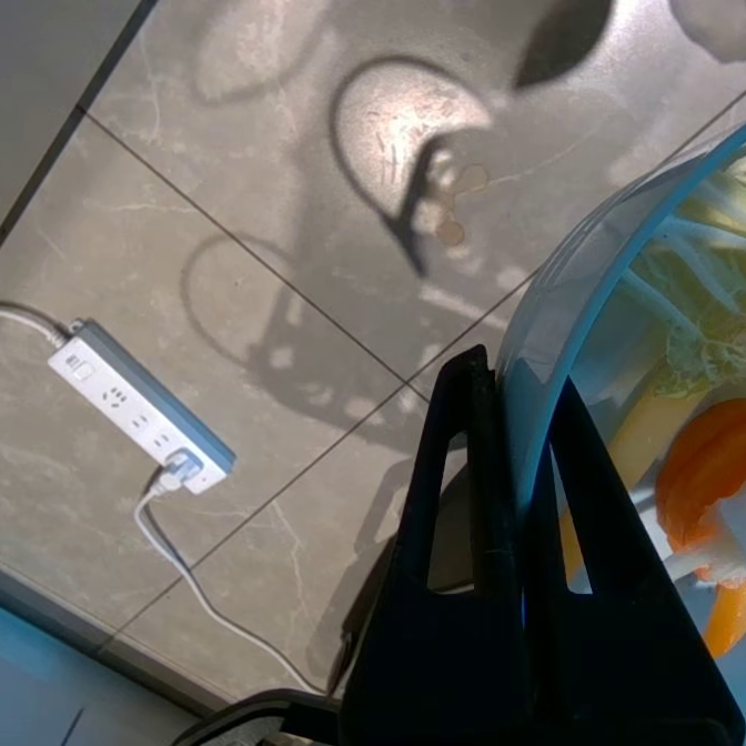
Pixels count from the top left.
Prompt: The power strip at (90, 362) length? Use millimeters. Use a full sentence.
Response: The overall length of the power strip at (90, 362) works out to 207 millimeters.

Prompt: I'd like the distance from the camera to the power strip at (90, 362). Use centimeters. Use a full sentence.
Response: The camera sees the power strip at (90, 362) at a depth of 72.0 centimeters.

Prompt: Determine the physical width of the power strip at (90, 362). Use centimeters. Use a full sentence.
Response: To grasp the power strip at (90, 362), the gripper must open about 6.4 centimeters.

